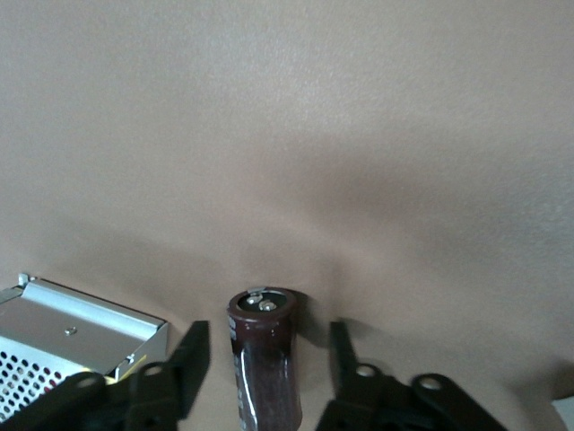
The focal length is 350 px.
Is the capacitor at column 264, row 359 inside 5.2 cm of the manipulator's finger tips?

yes

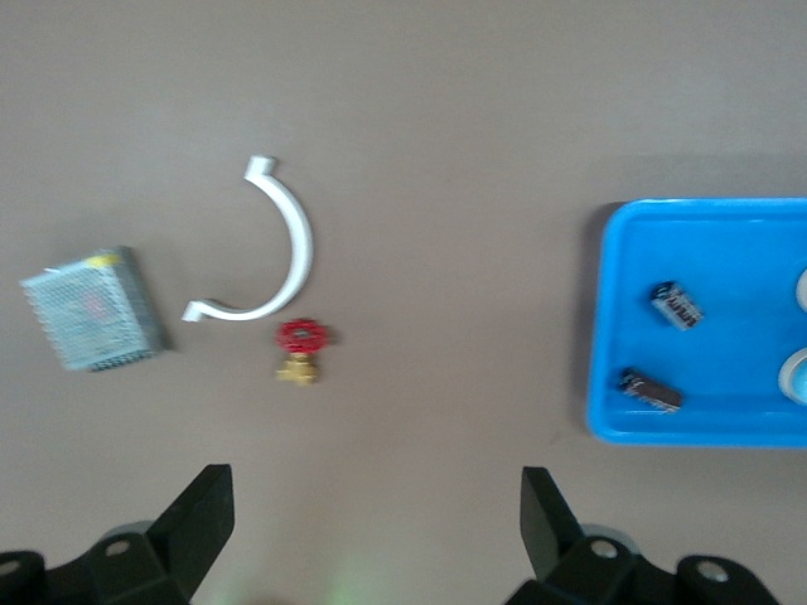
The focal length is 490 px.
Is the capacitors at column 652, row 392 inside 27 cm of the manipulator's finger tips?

no

